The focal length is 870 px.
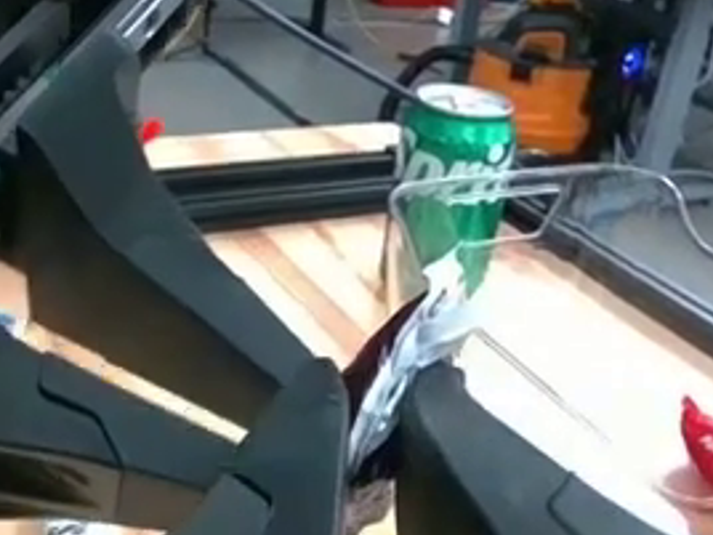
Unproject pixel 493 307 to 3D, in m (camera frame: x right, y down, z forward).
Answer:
(0.083, 0.024, 0.536)

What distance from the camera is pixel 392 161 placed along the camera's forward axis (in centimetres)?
69.0

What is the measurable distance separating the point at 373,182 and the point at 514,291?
15.5 cm

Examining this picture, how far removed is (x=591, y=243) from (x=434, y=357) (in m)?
0.516

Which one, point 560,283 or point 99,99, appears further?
point 560,283

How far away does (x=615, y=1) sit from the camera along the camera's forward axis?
3.268m

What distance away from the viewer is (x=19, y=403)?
117 millimetres

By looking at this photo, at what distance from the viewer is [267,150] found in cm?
71.7

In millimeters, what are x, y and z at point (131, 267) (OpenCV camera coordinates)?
(-35, 0, 134)

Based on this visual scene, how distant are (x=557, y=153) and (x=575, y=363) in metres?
2.947

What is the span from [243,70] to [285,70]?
0.198 metres

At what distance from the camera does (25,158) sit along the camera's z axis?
13.1 cm

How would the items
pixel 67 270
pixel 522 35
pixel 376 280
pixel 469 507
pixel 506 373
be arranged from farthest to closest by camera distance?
pixel 522 35 > pixel 376 280 > pixel 506 373 > pixel 67 270 > pixel 469 507

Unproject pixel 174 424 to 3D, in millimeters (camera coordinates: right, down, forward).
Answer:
(-27, 23, 126)

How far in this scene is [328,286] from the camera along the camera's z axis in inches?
21.12

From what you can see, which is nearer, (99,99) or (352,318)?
(99,99)

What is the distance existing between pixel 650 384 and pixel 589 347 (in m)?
0.042

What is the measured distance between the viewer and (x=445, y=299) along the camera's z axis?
11.1 centimetres

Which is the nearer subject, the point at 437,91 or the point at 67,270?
the point at 67,270

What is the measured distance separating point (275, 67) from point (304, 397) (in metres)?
3.878

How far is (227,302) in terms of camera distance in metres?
0.137

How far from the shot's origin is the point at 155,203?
0.458 feet

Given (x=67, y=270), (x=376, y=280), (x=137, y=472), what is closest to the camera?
(x=137, y=472)
